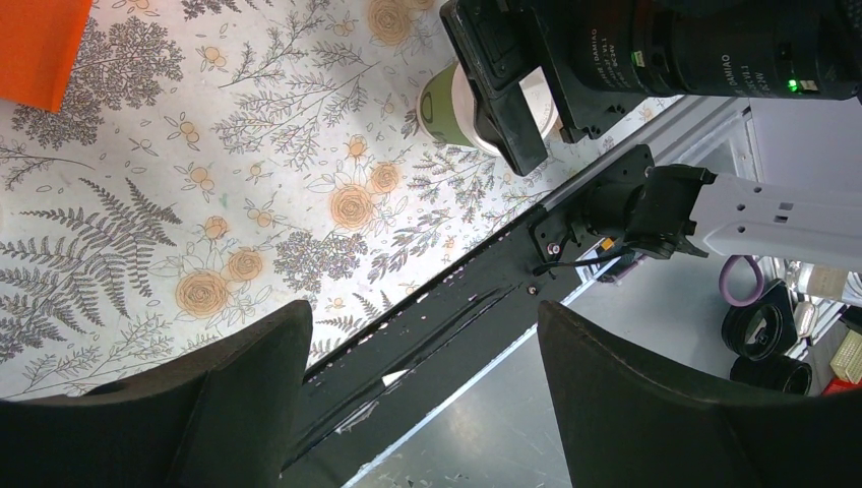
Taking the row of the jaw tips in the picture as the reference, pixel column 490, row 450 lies below it.
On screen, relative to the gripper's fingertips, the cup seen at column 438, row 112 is higher.
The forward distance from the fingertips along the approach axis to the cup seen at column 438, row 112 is 0.239 meters.
